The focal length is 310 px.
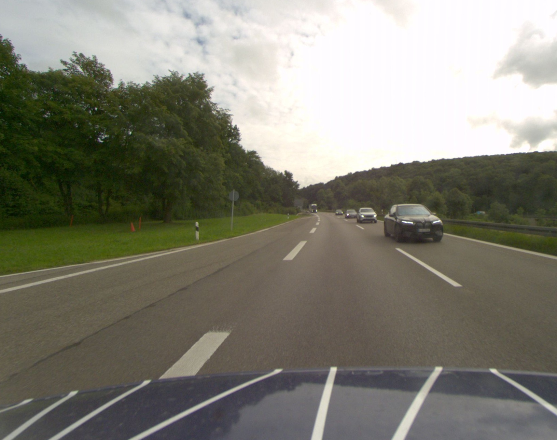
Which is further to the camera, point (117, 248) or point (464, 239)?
point (117, 248)

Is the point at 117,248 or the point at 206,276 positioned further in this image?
the point at 117,248

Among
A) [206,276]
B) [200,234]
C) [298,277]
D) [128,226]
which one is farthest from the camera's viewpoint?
[128,226]

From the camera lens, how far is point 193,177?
1121 inches

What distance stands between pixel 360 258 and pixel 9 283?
9.39m

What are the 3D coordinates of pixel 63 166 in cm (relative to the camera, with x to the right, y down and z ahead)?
(-1761, -459, 2999)

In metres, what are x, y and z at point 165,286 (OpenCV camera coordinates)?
(-2.46, 1.51, 7.73)

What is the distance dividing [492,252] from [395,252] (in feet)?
11.0

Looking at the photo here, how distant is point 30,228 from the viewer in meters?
29.0

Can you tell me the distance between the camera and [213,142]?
3237cm

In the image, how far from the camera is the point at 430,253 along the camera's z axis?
1016 centimetres

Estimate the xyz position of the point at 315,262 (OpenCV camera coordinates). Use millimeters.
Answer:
(1260, 1340, 9916)

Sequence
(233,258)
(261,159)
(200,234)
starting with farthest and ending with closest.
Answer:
(261,159)
(200,234)
(233,258)

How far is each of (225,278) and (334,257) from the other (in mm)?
3965

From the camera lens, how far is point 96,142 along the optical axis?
98.1 feet

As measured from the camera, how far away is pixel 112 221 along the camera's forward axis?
35.7 meters

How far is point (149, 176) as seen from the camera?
28215 millimetres

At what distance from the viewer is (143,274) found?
9346 mm

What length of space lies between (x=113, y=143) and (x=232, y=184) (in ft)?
62.9

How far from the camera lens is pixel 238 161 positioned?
5591cm

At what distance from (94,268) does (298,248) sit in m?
7.01

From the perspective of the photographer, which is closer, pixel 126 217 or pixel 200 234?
pixel 200 234

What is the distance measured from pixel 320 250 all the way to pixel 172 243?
788cm
